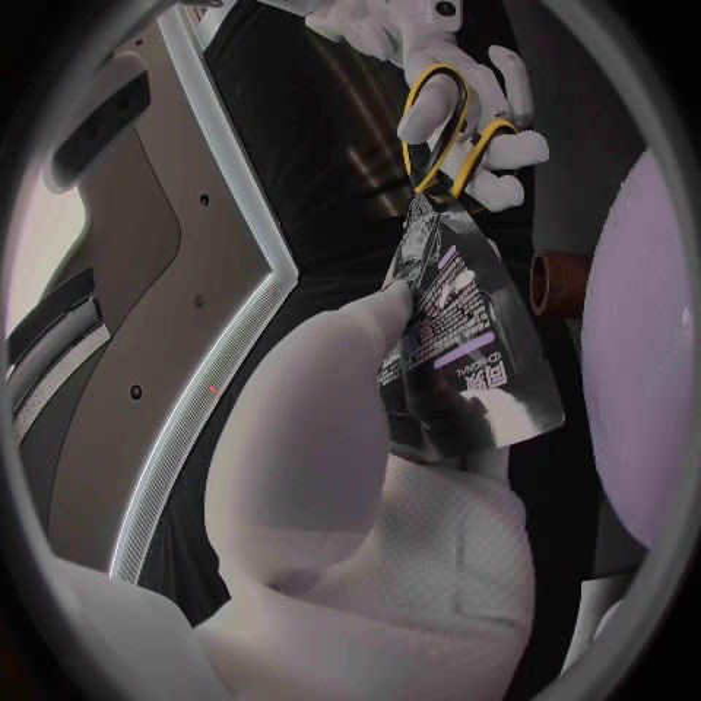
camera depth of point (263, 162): 0.937 metres
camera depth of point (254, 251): 1.194 metres
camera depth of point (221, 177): 0.890 metres
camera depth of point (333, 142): 0.784 metres
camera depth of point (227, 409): 1.014 metres
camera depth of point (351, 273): 1.273 metres
